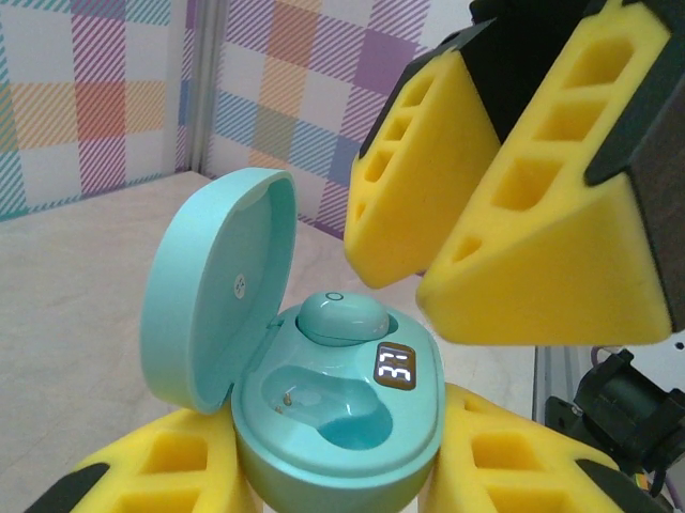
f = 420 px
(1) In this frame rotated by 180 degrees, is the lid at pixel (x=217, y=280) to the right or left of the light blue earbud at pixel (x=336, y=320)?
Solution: right
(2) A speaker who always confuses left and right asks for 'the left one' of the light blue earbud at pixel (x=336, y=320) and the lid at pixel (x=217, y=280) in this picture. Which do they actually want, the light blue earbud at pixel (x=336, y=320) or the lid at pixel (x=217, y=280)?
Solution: the light blue earbud
